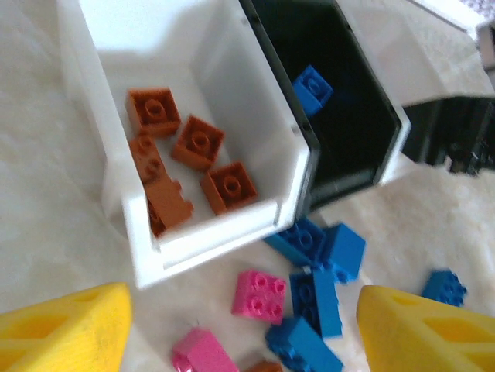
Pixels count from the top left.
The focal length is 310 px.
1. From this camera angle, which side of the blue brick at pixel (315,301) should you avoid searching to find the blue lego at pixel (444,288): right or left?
left
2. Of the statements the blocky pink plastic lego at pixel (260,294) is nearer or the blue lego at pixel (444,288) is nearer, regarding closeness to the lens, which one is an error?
the blue lego is nearer
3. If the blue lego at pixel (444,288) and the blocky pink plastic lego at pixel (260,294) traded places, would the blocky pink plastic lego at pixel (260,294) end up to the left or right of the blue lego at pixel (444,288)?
right
